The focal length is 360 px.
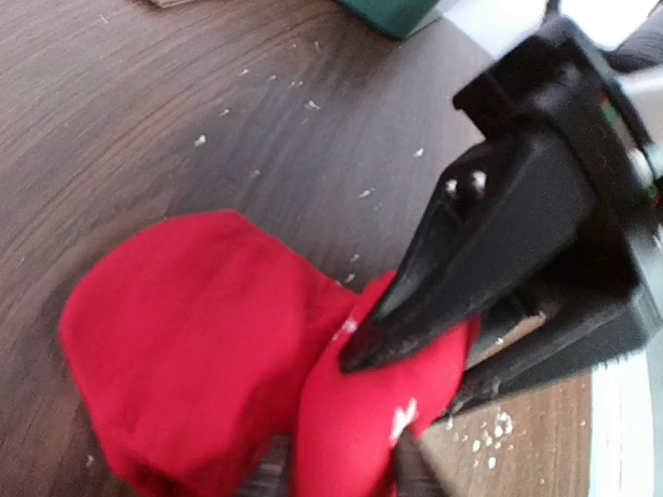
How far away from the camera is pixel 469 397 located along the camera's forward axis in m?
0.088

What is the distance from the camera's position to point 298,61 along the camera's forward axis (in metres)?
0.190

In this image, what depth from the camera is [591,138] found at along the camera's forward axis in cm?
6.4

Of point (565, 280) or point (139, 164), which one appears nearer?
point (565, 280)

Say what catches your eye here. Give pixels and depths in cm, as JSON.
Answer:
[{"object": "red sock", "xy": [189, 336], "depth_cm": 8.9}]

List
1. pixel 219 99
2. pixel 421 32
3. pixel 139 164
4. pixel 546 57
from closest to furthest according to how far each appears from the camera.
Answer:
pixel 546 57
pixel 139 164
pixel 219 99
pixel 421 32

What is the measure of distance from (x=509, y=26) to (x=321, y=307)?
1.861 feet

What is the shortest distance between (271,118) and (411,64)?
6.67 inches

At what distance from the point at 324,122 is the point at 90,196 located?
0.373 ft

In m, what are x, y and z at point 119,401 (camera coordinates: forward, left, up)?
(0.072, 0.051, -0.036)

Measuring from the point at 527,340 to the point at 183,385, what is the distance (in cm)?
9.1

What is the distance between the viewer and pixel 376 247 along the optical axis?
5.91 inches

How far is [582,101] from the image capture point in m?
0.063

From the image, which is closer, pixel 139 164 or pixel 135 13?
pixel 139 164

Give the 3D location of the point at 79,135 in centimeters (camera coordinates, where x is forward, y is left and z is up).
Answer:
(10.7, 9.2, 4.2)

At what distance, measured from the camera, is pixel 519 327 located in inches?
6.81

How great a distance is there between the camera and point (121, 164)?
11.1 centimetres

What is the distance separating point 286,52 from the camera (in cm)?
18.9
